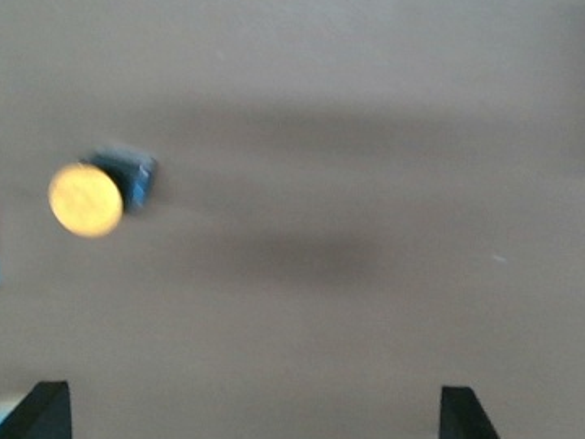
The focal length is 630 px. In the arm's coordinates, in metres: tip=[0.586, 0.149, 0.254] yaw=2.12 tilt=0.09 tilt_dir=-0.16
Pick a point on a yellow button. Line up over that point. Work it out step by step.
Yellow button: at (83, 194)
Spot straight below the gripper: (305, 192)
Error right in the picture ≈ -0.119 m
Error up in the picture ≈ 0.016 m
Picture right, in the arm's axes = (cos(yaw), sin(yaw)) = (cos(2.12), sin(2.12)) = (-0.522, 0.853)
Picture up, in the arm's axes = (-sin(yaw), cos(yaw)) = (-0.853, -0.522)
Move = error right · picture right + error up · picture up = -0.119 · (-0.522, 0.853) + 0.016 · (-0.853, -0.522) = (0.048, -0.110) m
Target = tip + move = (0.586, 0.149) + (0.048, -0.110) = (0.634, 0.039) m
Distance to move = √(0.048² + (-0.110)²) = 0.120 m
Lined up before moving (within 0.02 m)? 0.120 ≥ 0.02, so no
